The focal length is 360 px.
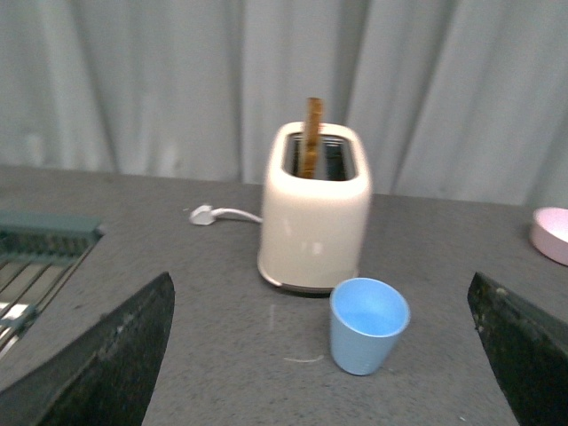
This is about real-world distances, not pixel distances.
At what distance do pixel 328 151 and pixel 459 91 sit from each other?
269 mm

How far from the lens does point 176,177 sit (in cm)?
69.0

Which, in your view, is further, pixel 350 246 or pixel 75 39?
pixel 75 39

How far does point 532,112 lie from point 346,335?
537mm

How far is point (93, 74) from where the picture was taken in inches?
25.28

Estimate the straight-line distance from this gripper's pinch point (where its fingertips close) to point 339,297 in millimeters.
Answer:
300

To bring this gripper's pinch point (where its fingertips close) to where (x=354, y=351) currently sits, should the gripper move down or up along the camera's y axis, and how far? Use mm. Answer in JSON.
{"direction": "down", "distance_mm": 119}

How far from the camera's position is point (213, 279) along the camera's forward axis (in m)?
0.48

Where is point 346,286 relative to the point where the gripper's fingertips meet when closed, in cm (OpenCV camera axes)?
(6.0, 5.8, 29.5)

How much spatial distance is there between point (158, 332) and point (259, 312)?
1.178 feet

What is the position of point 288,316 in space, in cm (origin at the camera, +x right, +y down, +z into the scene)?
(0.7, 12.1, 43.8)

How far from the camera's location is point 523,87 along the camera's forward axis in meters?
0.59

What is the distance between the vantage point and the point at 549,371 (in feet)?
0.24

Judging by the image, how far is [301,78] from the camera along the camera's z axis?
2.011ft

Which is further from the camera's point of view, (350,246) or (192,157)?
(192,157)

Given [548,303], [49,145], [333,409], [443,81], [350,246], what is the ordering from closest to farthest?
[333,409], [350,246], [548,303], [443,81], [49,145]

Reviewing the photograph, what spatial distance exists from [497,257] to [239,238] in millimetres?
409

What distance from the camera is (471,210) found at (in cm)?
66.0

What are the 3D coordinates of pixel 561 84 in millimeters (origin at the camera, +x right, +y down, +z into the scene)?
(457, -220, 578)

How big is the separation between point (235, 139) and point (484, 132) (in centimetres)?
46.5

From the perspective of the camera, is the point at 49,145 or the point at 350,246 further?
the point at 49,145

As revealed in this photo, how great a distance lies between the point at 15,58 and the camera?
25.42 inches

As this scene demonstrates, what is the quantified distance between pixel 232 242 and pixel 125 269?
0.504 feet

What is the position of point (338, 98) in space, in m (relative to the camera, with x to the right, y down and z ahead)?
(0.099, -0.216, 0.634)

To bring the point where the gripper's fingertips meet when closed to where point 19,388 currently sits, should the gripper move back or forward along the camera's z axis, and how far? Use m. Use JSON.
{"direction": "back", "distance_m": 0.042}

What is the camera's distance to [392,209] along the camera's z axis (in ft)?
2.11

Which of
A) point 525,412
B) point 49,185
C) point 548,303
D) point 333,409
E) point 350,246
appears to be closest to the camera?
point 525,412
